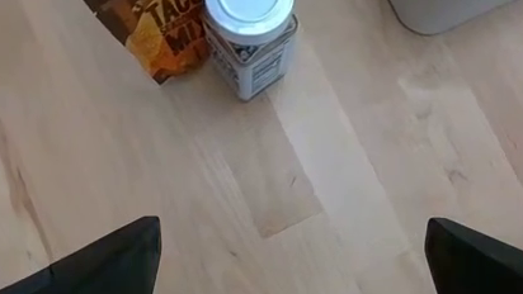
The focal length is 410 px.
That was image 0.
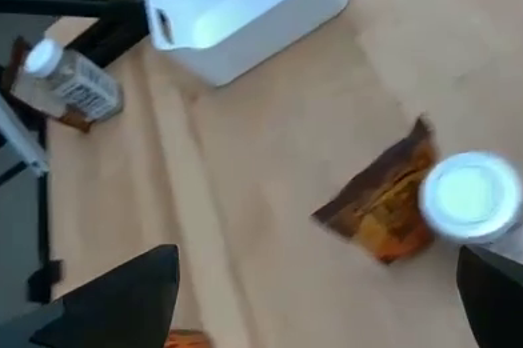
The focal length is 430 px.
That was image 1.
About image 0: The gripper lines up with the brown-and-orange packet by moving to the left.
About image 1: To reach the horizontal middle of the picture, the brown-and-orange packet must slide left.
